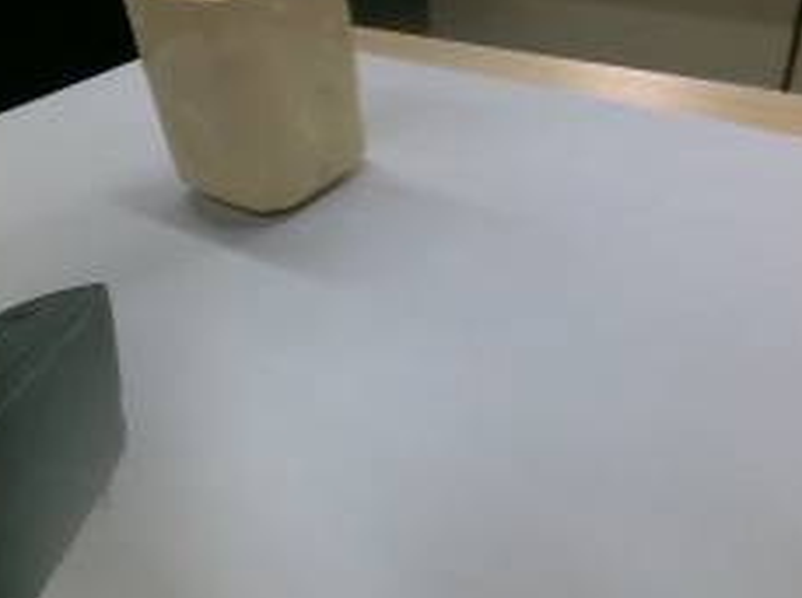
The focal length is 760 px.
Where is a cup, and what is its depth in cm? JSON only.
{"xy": [239, 15], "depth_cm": 31.8}
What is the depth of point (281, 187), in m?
0.366
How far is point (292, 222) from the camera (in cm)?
37.1
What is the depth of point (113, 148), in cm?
47.2
